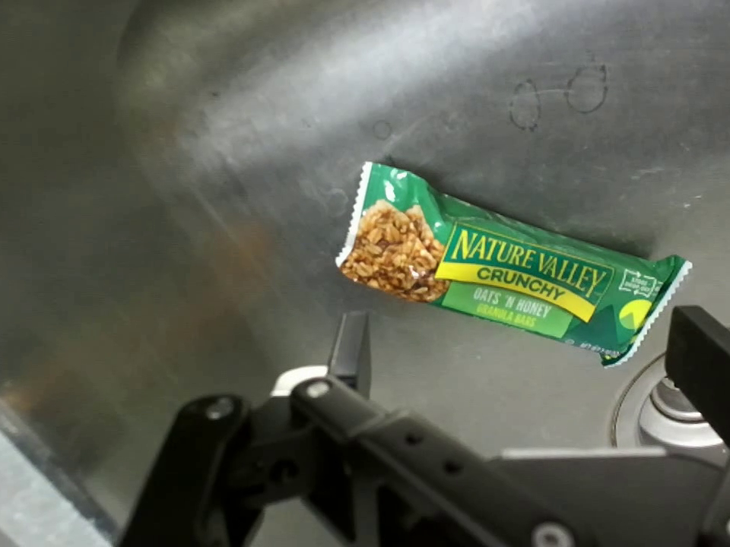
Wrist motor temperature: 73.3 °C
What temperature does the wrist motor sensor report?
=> 73.3 °C
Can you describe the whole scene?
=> A green Nature Valley Crunchy Oats 'n Honey wrapper lies in a grey metal sink with a drain at the right. Black gripper parts reach in from the bottom and right edges. The metal has some faint ring-shaped marks on it.
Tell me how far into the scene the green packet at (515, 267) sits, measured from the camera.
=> 20.9 cm
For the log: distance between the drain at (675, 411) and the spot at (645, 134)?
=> 16.0 cm
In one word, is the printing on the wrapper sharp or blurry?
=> Sharp
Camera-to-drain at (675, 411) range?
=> 28.3 cm
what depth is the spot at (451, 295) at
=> 21.8 cm
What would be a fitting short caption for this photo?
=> Granola bar in a metal sink
